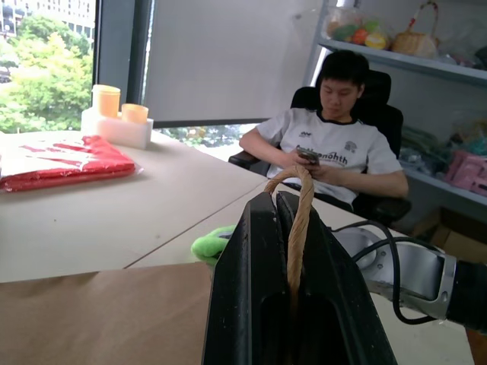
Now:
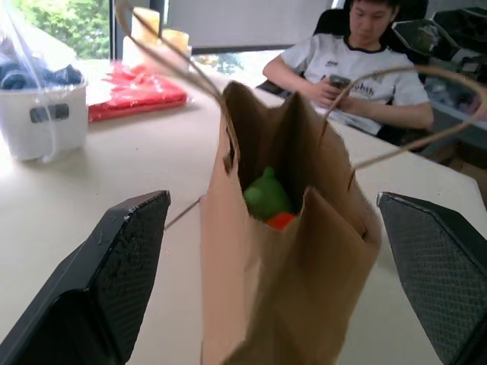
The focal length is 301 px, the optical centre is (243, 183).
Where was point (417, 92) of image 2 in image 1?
[390, 161]
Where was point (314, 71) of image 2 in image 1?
[289, 141]
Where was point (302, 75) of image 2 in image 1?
[278, 145]
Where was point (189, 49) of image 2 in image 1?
[149, 121]
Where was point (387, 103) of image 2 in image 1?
[362, 171]
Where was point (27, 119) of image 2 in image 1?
out of view
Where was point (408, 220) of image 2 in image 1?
on the gripper
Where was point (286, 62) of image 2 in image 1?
[262, 134]
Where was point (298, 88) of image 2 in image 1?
[272, 158]
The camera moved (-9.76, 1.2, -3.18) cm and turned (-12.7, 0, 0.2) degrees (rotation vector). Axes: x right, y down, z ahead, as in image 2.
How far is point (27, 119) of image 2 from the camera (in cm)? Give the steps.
Match in image 1: out of view, so can't triangulate
Depth ≈ 31.7 cm
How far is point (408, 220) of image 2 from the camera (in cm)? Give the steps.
Match in image 1: it moves with the camera, so can't triangulate
Depth ≈ 8.4 cm
